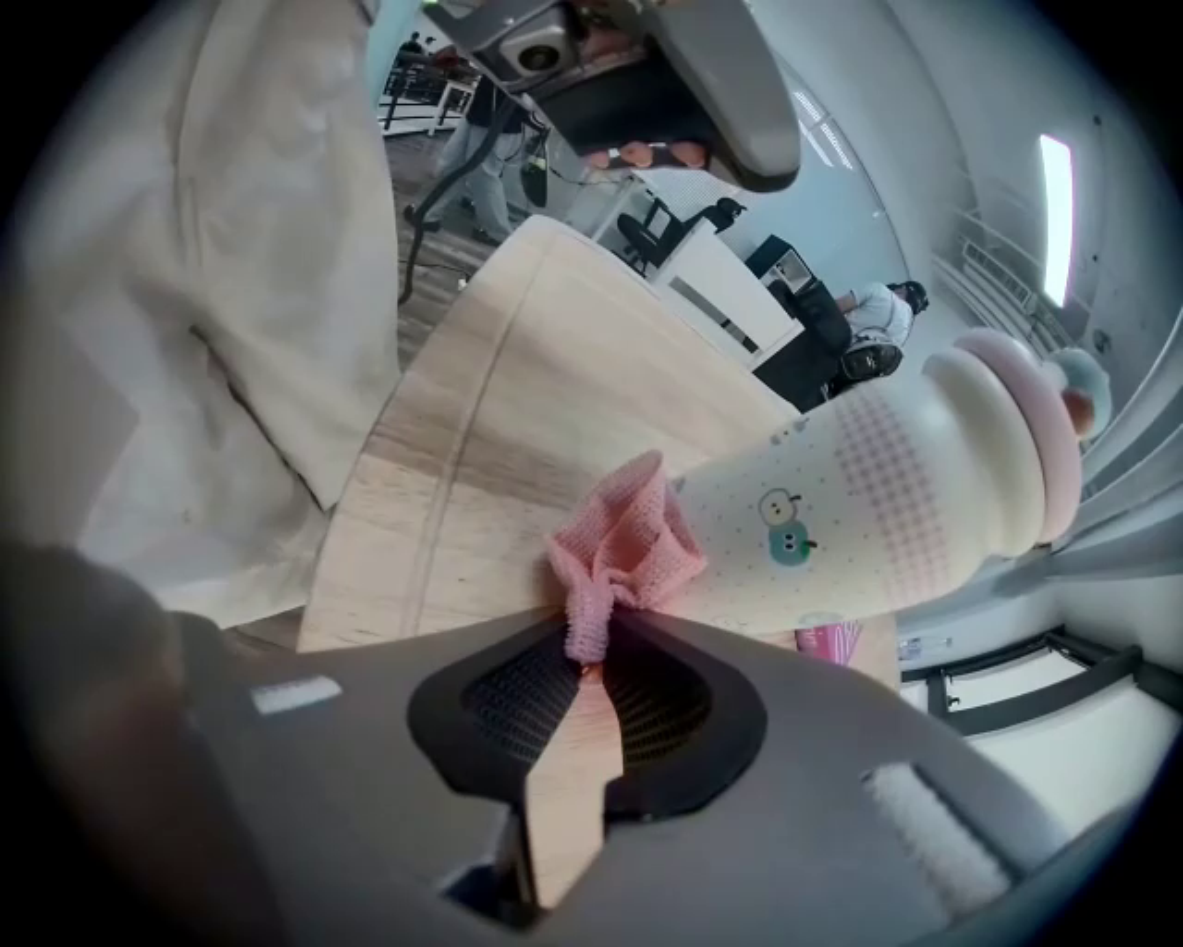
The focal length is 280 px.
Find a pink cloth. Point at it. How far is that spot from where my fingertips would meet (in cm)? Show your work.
Where the fingertips would meet: pixel (579, 599), depth ≈ 10.7 cm
Pink cloth: pixel (625, 548), depth ≈ 11.2 cm
Ahead = object depth - fingertip depth = 11.2 - 10.7 = 0.5 cm
Right of the fingertips ≈ 1.9 cm
Down from the fingertips ≈ -2.0 cm
Total distance = √(ahead² + right² + down²) = √(0.5² + 1.9² + (-2.0)²) = 2.8 cm
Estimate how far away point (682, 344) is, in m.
0.31
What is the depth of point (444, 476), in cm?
10.5
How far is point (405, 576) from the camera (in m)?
0.08
